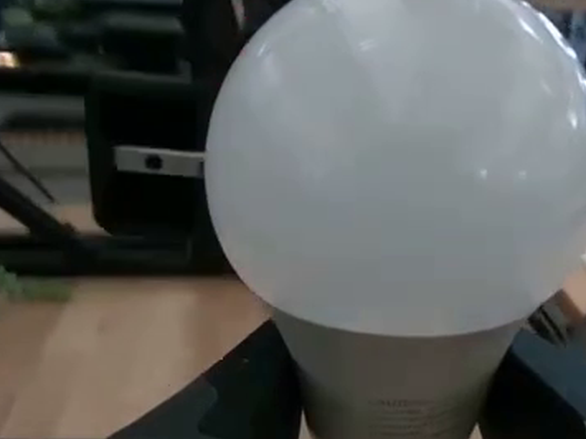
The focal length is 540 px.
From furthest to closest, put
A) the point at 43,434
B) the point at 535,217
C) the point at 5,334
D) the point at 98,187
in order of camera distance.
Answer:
the point at 5,334
the point at 43,434
the point at 98,187
the point at 535,217

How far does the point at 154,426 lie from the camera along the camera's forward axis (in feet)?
0.20

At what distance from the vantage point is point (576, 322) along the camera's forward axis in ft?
1.89

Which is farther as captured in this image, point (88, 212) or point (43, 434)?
point (88, 212)

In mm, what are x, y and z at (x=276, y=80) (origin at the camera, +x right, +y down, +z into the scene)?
(-2, -16, 62)

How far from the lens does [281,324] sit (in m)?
0.07

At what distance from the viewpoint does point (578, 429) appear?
6.2cm

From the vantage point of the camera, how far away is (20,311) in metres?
0.59

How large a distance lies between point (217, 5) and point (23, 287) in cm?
40.6

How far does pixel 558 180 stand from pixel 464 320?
0.73 inches

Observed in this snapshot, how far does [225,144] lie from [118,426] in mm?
456

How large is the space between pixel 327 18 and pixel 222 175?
0.073 feet

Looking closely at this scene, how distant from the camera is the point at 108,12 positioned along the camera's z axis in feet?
3.25

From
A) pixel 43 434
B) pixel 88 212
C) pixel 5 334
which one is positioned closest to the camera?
pixel 43 434

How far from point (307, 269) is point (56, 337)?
56.1cm

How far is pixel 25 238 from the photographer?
0.68 meters

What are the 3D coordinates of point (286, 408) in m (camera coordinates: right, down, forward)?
(-0.001, 0.029, 0.083)

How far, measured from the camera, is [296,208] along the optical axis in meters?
0.06

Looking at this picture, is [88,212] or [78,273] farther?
[88,212]

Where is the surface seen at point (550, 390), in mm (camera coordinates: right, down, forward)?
(35, 23, 68)

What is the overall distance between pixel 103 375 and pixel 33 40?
723 mm

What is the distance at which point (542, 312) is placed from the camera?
1.941 ft

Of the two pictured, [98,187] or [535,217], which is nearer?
[535,217]
